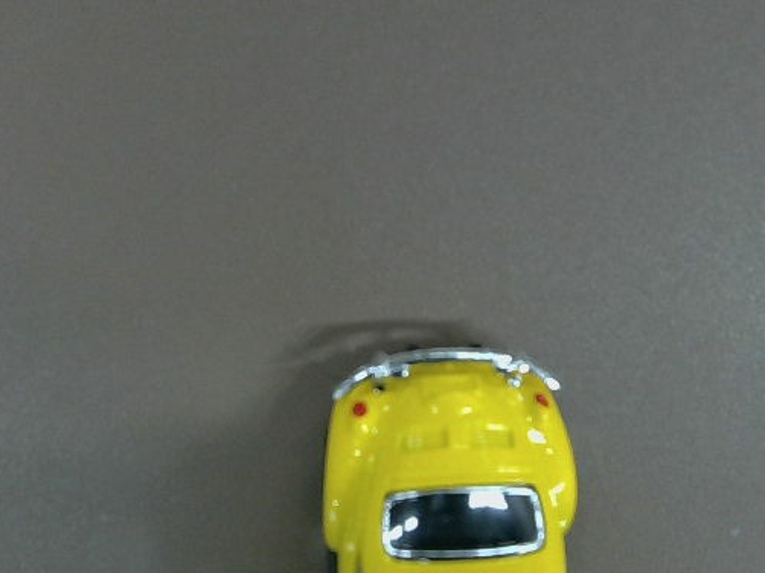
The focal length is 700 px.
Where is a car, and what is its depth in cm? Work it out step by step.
Pixel: (450, 483)
Opposite edges: (325, 539), (564, 539)
Span in the image = 564 - 325 = 239 px
Real span ≈ 4.2 cm
Distance from the camera = focal length * real span / span in the image = 700 * 4.2 / 239 = 12.3 cm
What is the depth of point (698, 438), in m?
0.151
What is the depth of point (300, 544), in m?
0.151
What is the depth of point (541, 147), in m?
0.131
